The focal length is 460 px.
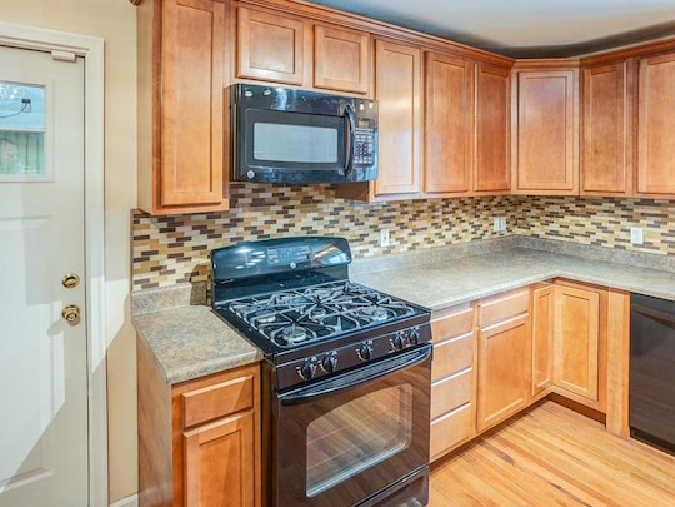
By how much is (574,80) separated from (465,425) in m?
2.18

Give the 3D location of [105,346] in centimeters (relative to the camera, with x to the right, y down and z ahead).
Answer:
(-98, 39, 191)

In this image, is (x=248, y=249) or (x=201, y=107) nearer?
(x=201, y=107)

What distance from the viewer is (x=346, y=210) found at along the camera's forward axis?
8.50 ft

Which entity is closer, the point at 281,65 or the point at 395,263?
the point at 281,65

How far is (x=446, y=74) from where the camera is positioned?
8.44 ft

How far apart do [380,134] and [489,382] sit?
1.42 meters

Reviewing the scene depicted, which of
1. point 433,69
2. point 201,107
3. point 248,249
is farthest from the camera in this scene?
point 433,69

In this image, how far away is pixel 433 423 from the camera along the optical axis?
222cm

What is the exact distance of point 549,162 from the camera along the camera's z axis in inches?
118

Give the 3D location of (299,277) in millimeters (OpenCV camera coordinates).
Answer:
(-190, 117, 2267)

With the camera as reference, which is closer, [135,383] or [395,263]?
[135,383]

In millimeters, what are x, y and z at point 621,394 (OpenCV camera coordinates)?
(1578, 785, 2621)

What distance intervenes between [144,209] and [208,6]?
82cm

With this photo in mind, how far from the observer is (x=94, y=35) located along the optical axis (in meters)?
1.77

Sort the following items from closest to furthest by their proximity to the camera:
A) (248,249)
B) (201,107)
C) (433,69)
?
(201,107), (248,249), (433,69)

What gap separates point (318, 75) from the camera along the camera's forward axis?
2025 millimetres

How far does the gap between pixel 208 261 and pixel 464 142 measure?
5.32ft

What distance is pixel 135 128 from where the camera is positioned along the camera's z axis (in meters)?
1.89

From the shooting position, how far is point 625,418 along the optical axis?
8.59 ft

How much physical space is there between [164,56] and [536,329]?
242 cm

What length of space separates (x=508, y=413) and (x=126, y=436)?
1996mm

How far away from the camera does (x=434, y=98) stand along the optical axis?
2.53m
